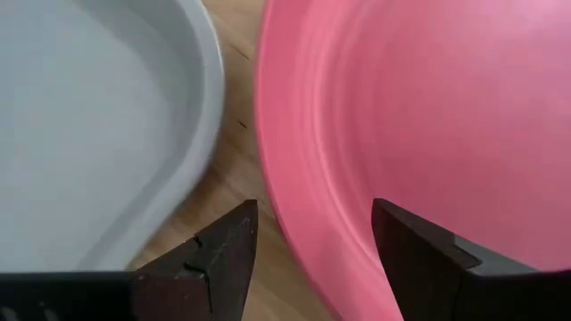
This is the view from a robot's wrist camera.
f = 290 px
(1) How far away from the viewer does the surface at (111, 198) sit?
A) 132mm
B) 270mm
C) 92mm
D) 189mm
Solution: A) 132mm
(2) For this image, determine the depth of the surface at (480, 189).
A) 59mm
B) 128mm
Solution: B) 128mm
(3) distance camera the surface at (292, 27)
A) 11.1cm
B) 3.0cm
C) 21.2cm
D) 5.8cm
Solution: A) 11.1cm
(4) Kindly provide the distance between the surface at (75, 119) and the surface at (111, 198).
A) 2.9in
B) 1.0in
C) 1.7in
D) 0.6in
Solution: C) 1.7in
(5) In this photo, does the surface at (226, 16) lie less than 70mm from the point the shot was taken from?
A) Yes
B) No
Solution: B) No
